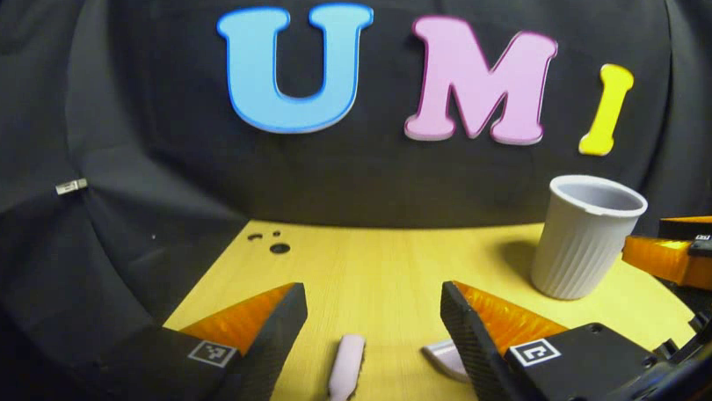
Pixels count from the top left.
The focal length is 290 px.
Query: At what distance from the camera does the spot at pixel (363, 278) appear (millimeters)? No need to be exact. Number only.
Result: 642
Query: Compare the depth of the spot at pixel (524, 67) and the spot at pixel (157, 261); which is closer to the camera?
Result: spot at pixel (524, 67)
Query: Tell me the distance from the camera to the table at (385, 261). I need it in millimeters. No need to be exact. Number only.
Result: 707
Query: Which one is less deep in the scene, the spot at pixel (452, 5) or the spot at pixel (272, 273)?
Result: spot at pixel (452, 5)
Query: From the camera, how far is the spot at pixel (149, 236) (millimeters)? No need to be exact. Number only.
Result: 701
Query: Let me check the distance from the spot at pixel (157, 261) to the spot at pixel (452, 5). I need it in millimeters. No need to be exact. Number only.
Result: 1088
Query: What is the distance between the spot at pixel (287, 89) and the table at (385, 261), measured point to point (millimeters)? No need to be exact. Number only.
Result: 535
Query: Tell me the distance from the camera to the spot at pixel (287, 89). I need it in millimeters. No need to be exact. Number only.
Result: 585
